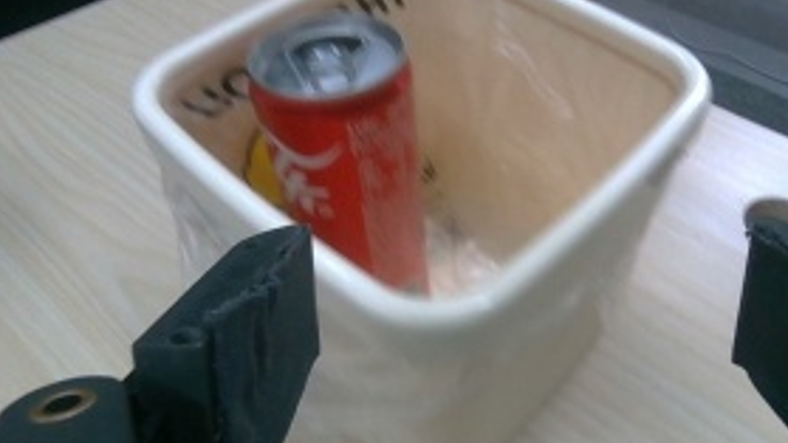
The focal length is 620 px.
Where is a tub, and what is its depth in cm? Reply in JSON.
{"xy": [608, 187], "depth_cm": 17.8}
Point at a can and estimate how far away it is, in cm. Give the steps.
Position in the image: (345, 159)
Edge pixels: (274, 164), (417, 150)
Size in the image = √((417 − 274)² + (164 − 150)²) = 144 px
Physical size ≈ 5.1 cm
Depth = focal length × physical size / size in the image = 620 × 5.1 / 144 = 22.0 cm
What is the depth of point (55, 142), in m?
0.398
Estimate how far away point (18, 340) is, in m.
0.305
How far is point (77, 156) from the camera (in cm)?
39.0
